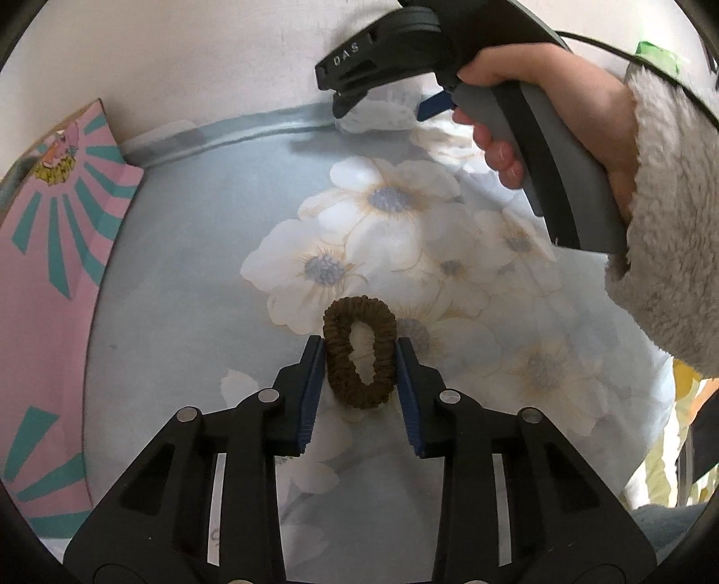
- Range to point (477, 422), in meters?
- approx. 0.067 m
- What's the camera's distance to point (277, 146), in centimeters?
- approx. 21.0 cm
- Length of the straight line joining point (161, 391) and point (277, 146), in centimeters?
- approx. 20.5 cm
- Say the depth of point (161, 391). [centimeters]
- approx. 11.5 cm
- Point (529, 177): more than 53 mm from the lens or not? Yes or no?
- yes
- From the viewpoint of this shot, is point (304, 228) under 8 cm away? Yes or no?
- no
